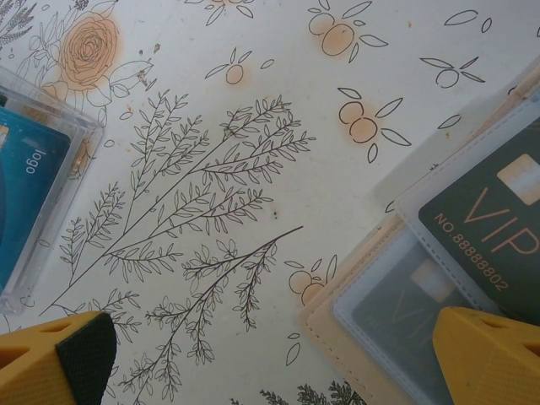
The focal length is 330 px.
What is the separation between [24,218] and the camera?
15.4cm

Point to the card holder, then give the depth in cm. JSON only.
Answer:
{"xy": [371, 287], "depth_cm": 10.8}

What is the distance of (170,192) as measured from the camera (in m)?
0.14

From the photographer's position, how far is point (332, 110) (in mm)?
123

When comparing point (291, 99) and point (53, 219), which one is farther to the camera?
point (53, 219)

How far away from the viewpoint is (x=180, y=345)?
13.4 centimetres

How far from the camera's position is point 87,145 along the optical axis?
0.16 meters

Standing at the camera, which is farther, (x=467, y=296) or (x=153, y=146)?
(x=153, y=146)

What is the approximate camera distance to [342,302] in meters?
0.11

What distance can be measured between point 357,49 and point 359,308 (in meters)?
0.09

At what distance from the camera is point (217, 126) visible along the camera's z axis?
13.9cm

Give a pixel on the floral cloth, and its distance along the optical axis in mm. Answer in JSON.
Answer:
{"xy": [278, 126], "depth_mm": 129}

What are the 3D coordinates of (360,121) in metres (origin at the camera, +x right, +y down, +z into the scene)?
(0.034, -0.029, 0.119)

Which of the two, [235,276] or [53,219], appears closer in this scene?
[235,276]

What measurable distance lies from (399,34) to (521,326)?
0.10 m

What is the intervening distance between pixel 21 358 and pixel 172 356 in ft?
0.25

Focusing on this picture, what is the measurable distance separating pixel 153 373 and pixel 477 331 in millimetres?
121

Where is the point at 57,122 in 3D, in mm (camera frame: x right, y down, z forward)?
(-93, -36, 146)

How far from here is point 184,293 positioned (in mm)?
136

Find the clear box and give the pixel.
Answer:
[34, 194]
